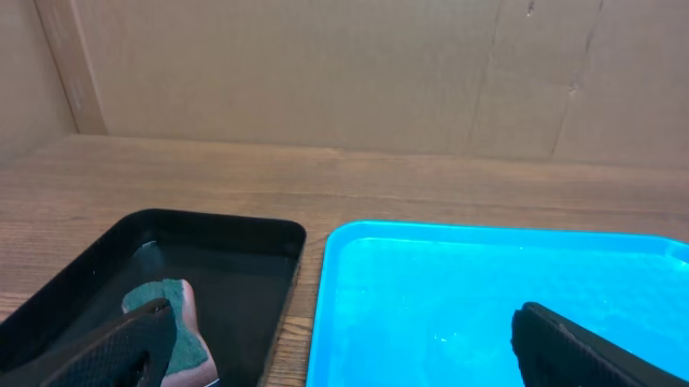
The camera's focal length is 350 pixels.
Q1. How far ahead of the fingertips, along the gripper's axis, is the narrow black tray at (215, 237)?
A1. 23.8 centimetres

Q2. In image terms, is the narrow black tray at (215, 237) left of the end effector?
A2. yes

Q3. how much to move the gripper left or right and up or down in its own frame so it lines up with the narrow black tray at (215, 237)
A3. left by 13.6 centimetres / down by 12.9 centimetres

